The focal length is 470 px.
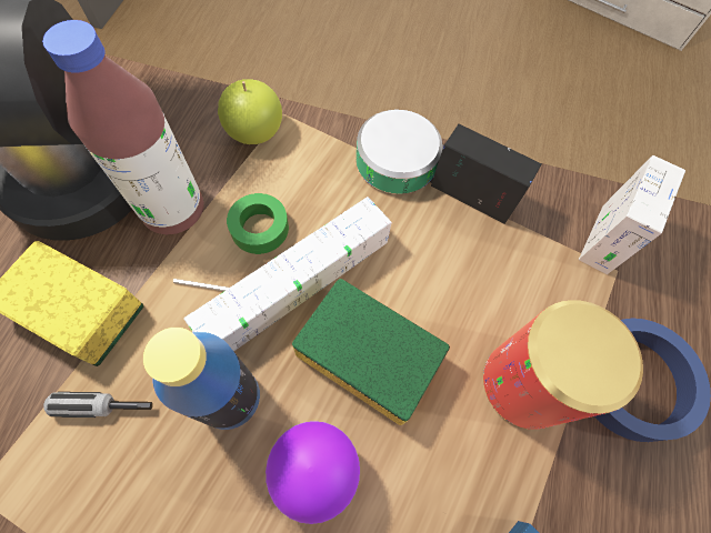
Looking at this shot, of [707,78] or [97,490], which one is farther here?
[707,78]

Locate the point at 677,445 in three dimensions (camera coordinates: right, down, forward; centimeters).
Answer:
(26.3, 14.7, 38.2)

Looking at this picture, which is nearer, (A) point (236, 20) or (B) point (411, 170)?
(B) point (411, 170)

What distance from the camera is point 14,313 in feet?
1.198

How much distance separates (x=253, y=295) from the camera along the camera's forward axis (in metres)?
0.378

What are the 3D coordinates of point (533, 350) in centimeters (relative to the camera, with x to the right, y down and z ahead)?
(11.4, 5.4, 29.9)

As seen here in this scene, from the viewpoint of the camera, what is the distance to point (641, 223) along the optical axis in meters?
0.372

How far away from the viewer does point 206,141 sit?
0.491 metres

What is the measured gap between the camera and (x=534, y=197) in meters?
0.478

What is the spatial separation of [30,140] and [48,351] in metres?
0.175

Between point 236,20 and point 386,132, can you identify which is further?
point 236,20

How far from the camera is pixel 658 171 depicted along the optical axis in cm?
39.3

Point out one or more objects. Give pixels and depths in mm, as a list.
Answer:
- sponge (67, 303): 370 mm
- screwdriver (87, 404): 360 mm
- box (483, 173): 420 mm

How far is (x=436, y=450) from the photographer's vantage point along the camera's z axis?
0.373m

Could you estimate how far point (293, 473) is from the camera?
303 millimetres

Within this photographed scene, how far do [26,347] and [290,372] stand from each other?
0.225 metres

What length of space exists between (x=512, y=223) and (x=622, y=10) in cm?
146.7

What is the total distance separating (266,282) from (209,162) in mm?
173
